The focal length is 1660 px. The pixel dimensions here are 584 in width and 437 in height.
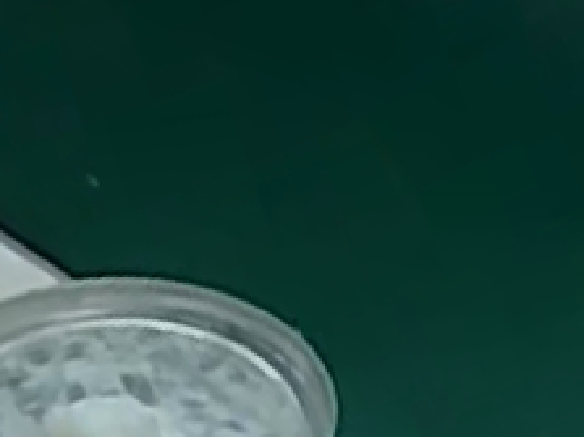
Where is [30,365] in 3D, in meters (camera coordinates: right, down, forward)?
(-0.084, 0.047, 0.533)

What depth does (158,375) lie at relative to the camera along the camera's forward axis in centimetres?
53.2

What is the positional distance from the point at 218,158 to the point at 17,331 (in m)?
0.89

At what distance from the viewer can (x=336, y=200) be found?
146.0 cm

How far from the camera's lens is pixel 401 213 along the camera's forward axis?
137.4cm

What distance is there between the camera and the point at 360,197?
4.653 ft

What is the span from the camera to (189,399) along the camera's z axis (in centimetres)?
52.1

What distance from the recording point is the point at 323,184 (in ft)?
4.76

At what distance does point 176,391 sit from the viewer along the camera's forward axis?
20.65 inches

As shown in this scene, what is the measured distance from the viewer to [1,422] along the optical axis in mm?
507

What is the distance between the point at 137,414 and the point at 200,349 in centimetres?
6.2

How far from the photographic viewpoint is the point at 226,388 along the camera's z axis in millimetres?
528

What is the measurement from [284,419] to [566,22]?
0.65m

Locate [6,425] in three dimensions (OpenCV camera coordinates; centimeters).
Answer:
(-8.7, 6.3, 50.7)

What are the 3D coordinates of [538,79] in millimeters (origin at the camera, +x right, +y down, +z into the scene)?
(176, -99, 1190)
